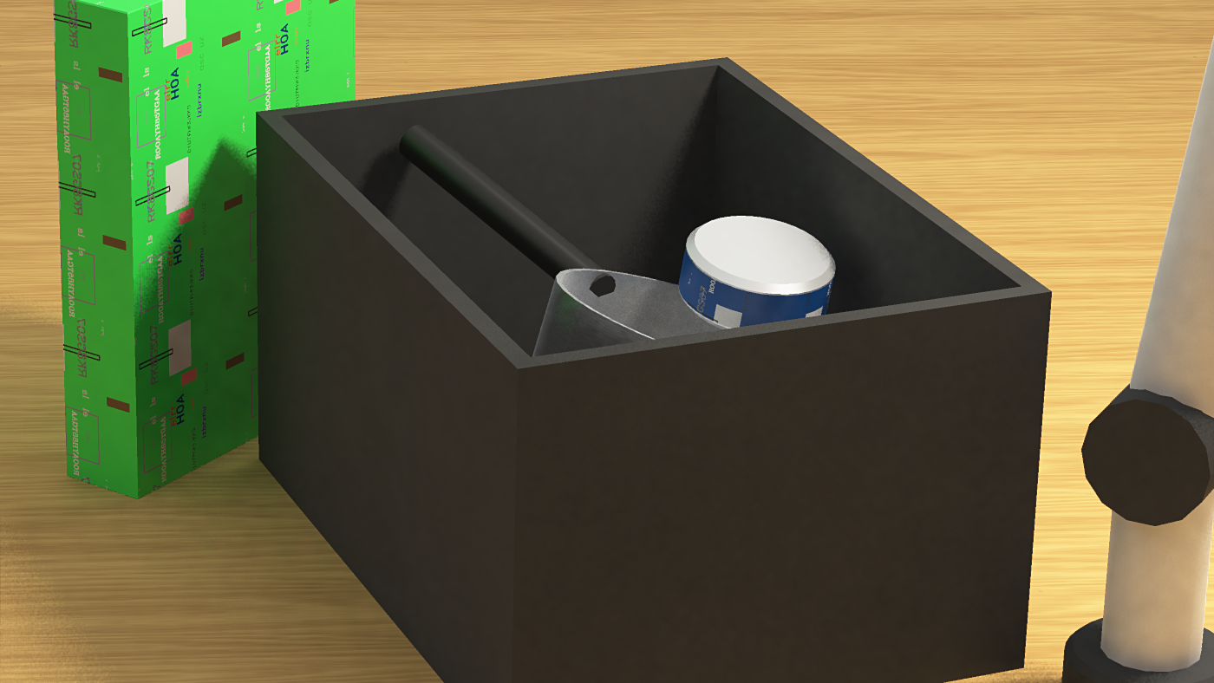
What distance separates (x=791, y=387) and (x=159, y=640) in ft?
1.271

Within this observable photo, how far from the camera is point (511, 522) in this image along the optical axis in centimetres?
199.8

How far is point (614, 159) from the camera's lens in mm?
2392

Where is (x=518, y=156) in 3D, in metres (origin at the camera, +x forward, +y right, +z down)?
(2.365, -0.053, -0.110)

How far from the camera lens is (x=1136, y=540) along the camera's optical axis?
6.755 feet

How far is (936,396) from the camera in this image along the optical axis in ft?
6.787

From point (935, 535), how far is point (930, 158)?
32.78 inches

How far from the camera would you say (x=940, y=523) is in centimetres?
210.0

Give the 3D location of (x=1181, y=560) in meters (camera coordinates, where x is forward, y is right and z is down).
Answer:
(2.059, 0.297, 0.113)

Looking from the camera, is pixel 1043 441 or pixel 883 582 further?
pixel 1043 441

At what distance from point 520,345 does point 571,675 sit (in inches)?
16.13

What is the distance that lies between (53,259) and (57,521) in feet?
1.344

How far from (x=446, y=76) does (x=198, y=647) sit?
96.0 centimetres

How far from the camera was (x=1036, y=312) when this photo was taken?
81.68 inches

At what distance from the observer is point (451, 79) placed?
303.2 centimetres

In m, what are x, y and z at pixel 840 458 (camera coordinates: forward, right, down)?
(2.059, 0.121, 0.061)

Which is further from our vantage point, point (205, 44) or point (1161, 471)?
point (205, 44)

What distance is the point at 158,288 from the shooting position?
2.294m

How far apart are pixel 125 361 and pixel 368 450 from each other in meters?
0.186

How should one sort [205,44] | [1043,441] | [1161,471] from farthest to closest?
[1043,441] → [205,44] → [1161,471]

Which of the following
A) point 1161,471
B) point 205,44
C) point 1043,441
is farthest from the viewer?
point 1043,441

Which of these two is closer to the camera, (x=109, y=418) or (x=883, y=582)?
(x=883, y=582)

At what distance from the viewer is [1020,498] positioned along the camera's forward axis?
2115mm
